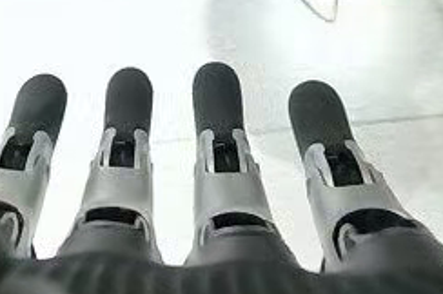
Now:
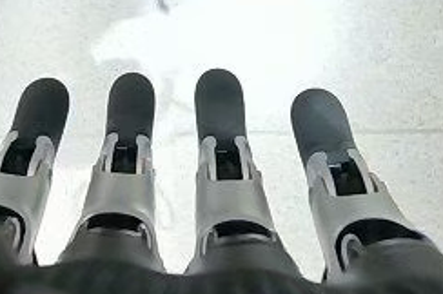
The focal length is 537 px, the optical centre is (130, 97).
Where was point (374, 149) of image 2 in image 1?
hidden
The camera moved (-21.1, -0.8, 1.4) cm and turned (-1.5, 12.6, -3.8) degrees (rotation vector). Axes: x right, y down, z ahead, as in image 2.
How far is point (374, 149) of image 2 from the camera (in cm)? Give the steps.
In image 1: hidden, so can't triangulate
Depth by eye ~ 58.5 cm
